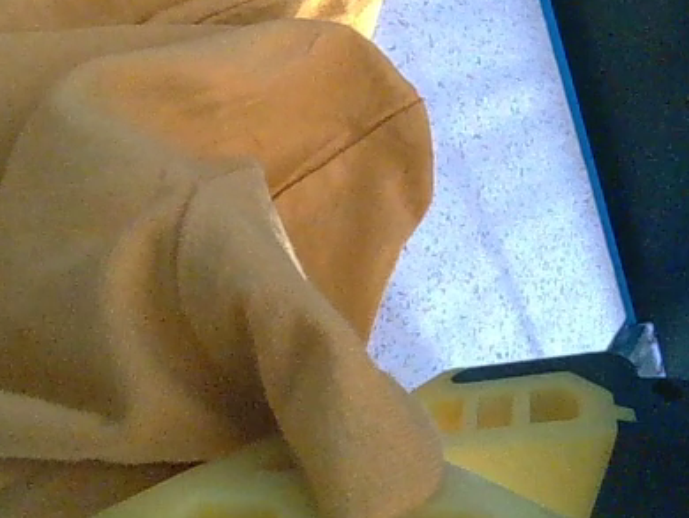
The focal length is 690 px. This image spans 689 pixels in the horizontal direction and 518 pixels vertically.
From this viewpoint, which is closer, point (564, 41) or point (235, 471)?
point (235, 471)

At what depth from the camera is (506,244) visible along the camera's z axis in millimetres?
428

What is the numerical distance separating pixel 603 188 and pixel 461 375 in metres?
0.51

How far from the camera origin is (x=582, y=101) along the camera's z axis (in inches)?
23.78

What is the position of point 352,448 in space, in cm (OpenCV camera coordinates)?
(0.1, 1.9, 7.2)

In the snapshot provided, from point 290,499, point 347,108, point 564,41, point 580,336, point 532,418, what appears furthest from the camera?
point 564,41

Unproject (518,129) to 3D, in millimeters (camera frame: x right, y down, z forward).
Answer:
(119, -89, 469)

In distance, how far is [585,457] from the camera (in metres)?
0.13

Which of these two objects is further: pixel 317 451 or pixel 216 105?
pixel 216 105

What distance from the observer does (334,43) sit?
0.20 metres

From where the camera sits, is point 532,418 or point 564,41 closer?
point 532,418

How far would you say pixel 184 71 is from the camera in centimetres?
17.0

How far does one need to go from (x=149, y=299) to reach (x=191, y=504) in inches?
1.67

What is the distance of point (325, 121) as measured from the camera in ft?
0.66

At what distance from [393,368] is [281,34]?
17.5 cm

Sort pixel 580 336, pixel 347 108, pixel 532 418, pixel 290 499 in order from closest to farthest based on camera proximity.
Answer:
1. pixel 290 499
2. pixel 532 418
3. pixel 347 108
4. pixel 580 336

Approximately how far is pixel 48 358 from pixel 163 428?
28 millimetres

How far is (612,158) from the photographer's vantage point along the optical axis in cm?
60.6

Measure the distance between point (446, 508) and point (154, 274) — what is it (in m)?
0.06

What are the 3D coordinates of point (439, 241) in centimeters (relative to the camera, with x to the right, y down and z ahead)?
(5.0, -1.0, 36.6)

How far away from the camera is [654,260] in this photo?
0.61m

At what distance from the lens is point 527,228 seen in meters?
0.46
